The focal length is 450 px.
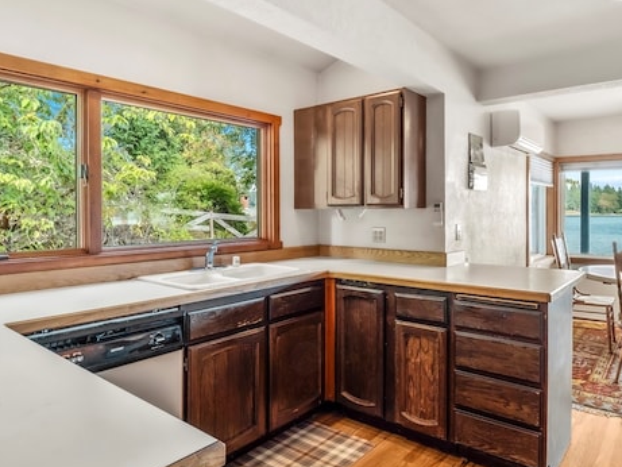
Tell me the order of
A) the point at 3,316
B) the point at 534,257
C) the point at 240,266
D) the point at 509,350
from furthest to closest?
the point at 534,257 > the point at 240,266 > the point at 509,350 > the point at 3,316

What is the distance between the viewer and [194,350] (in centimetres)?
208

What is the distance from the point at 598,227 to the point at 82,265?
535cm

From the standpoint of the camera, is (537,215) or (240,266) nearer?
(240,266)

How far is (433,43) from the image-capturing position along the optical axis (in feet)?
8.98

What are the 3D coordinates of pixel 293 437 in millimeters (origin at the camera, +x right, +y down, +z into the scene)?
(-89, 1133, 2524)

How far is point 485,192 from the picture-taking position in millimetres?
3433

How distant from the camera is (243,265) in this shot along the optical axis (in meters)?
3.03

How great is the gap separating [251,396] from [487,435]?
119 cm

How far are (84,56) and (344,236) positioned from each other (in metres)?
2.04

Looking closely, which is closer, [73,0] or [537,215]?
[73,0]

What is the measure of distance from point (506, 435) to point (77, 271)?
2239mm

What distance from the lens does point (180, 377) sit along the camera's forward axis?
6.65ft

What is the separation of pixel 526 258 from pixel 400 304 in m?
2.45

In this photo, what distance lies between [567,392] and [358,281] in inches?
48.5

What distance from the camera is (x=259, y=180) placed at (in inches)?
131

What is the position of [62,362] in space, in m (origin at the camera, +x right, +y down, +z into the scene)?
(-0.59, 0.31, 1.14)

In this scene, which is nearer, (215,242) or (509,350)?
(509,350)

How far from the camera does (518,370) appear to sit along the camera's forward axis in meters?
2.03

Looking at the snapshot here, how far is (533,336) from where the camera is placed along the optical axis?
1975 mm

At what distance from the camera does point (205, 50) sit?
286cm

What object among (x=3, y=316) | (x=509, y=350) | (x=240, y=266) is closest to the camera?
(x=3, y=316)

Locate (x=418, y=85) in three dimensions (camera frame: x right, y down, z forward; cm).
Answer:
(68, -92, 274)
